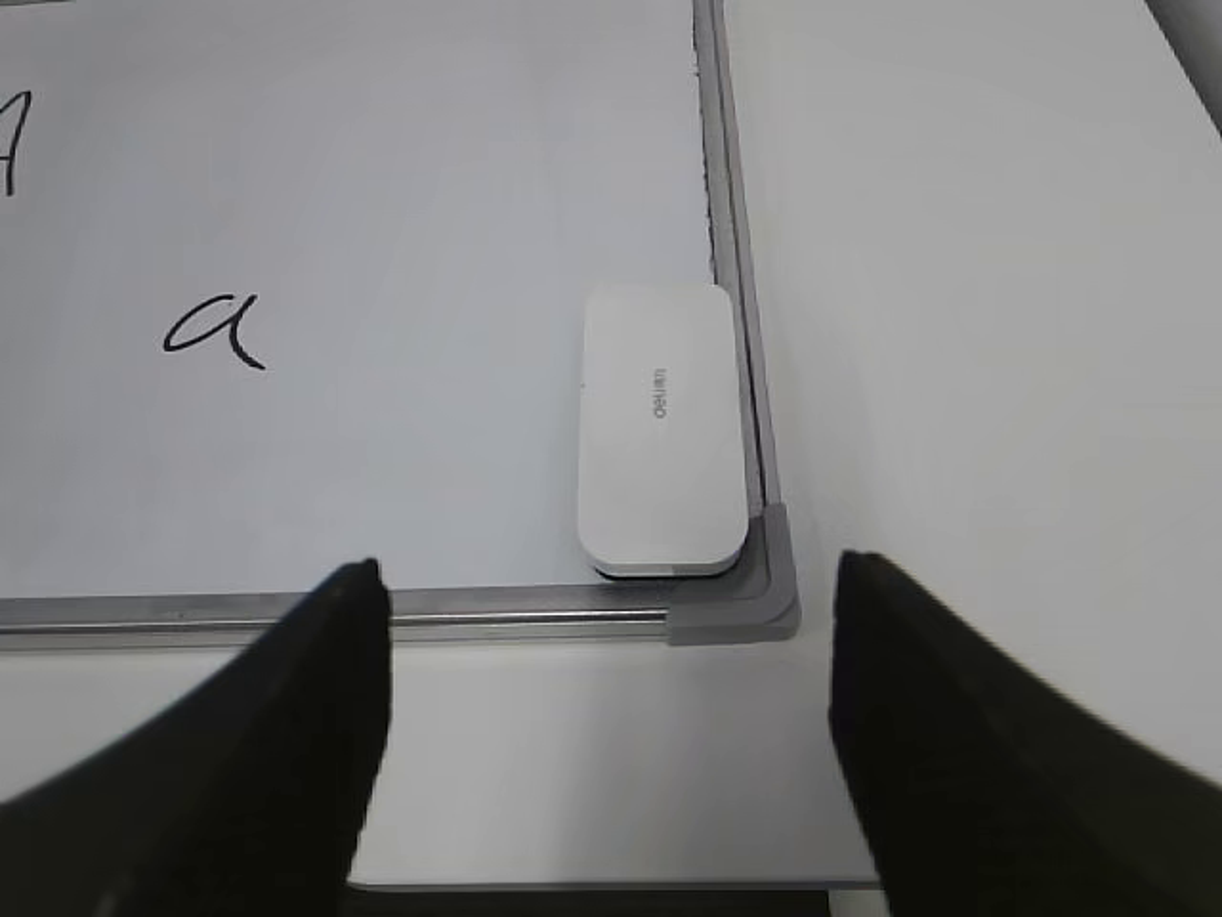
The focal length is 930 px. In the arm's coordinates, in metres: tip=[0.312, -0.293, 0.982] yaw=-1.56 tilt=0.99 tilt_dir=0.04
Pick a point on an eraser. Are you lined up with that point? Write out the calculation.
Eraser: at (661, 425)
Spot straight below the gripper: (626, 859)
Error right in the image ≈ 0.017 m
Error up in the image ≈ 0.145 m
Image right, in the arm's axes = (cos(yaw), sin(yaw)) = (cos(-1.56), sin(-1.56)) = (0.011, -1.000)
Image up, in the arm's axes = (-sin(yaw), cos(yaw)) = (1.000, 0.011)
Move = error right × image right + error up × image up = 0.017 × (0.011, -1.000) + 0.145 × (1.000, 0.011) = (0.145, -0.015) m
Goal = tip + move = (0.312, -0.293) + (0.145, -0.015) = (0.457, -0.308) m
Length of the move = √(0.145² + (-0.015)²) = 0.146 m
Lined up (within 0.02 m)? 0.146 ≥ 0.02, so no
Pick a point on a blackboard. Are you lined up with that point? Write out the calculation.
Blackboard: at (440, 172)
Spot straight below the gripper: (626, 859)
Error right in the image ≈ -0.088 m
Error up in the image ≈ 0.326 m
Image right, in the arm's axes = (cos(yaw), sin(yaw)) = (cos(-1.56), sin(-1.56)) = (0.011, -1.000)
Image up, in the arm's axes = (-sin(yaw), cos(yaw)) = (1.000, 0.011)
Move = error right × image right + error up × image up = -0.088 × (0.011, -1.000) + 0.326 × (1.000, 0.011) = (0.325, 0.092) m
Goal = tip + move = (0.312, -0.293) + (0.325, 0.092) = (0.637, -0.201) m
Length of the move = √(0.325² + 0.092²) = 0.338 m
Lined up (within 0.02 m)? 0.338 ≥ 0.02, so no
